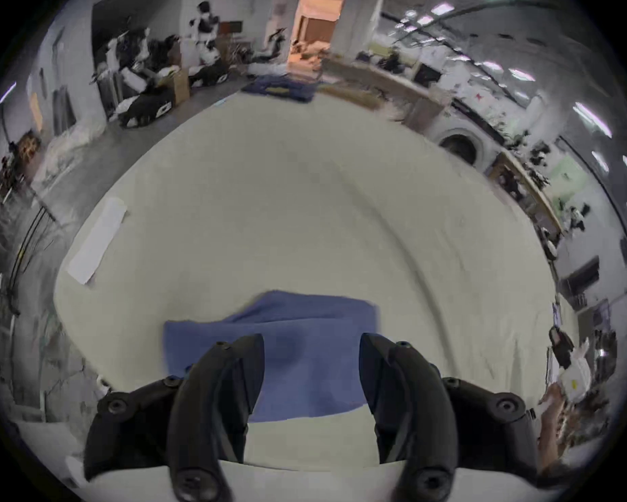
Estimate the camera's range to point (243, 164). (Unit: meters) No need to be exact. 0.34 m
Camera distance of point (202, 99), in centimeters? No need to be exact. 171 cm
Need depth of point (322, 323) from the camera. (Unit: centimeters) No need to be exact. 23 cm
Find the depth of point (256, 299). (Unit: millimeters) 233 mm
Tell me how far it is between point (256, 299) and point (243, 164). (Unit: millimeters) 267 mm
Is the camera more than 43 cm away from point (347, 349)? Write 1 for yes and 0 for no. 0
